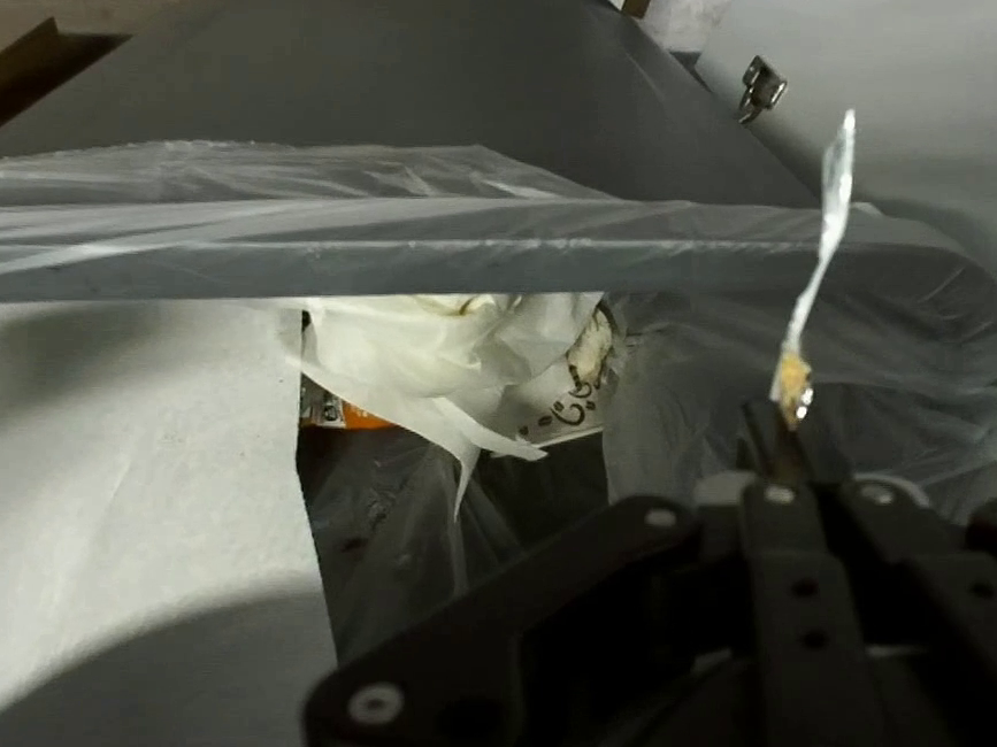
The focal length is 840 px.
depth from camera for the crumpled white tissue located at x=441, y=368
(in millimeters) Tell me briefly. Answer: Close to 408 mm.
